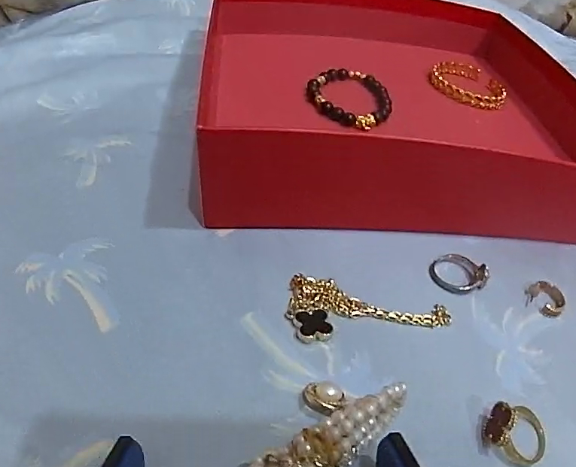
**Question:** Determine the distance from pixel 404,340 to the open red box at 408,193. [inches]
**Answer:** 2.4 in

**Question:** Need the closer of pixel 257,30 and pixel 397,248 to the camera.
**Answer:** pixel 397,248

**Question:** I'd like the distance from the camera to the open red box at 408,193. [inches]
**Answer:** 7.2 in

